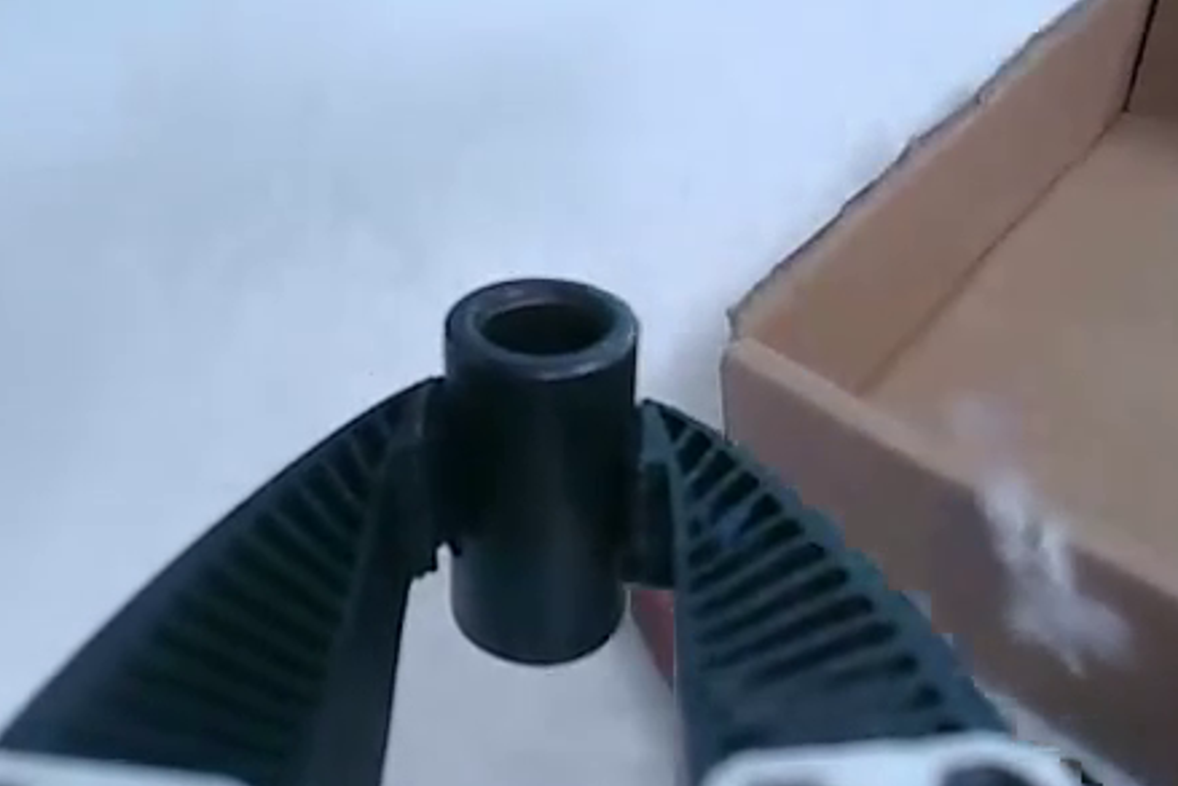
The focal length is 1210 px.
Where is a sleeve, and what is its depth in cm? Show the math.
Position in the image: (540, 529)
Edges: (537, 279), (548, 663)
Size in the image = √((548 − 537)² + (663 − 279)²) = 384 px
Physical size ≈ 4.0 cm
Distance = focal length × physical size / size in the image = 1210 × 4.0 / 384 = 12.6 cm
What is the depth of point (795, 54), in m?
0.31
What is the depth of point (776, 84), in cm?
29.8
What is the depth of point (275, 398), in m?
0.24
